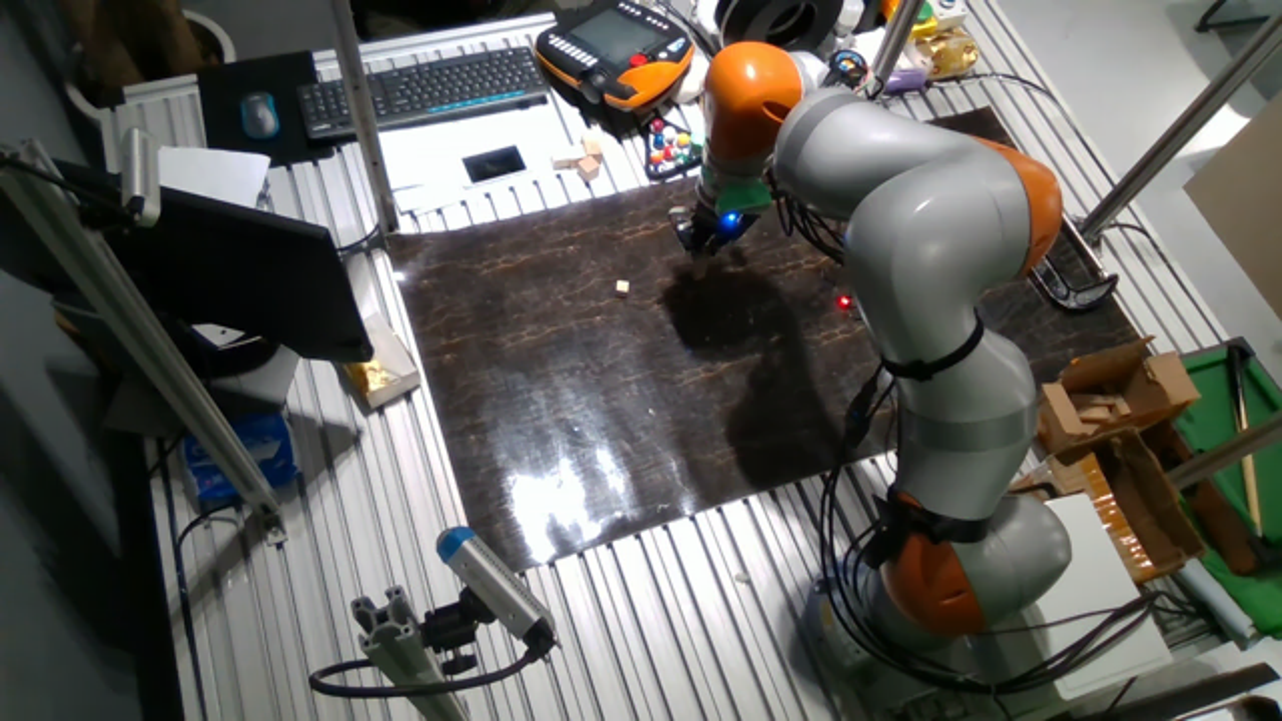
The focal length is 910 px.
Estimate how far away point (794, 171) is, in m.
1.016
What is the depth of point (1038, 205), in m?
0.843
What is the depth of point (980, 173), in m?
0.843
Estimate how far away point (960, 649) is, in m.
0.983
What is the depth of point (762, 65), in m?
1.110
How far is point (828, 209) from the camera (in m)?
1.007
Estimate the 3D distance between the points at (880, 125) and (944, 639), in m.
0.552
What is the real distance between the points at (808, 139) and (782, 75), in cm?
16.7
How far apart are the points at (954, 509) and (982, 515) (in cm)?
2.9
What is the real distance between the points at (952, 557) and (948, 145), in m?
0.422
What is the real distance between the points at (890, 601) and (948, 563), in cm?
8.3
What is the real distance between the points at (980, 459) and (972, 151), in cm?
30.5
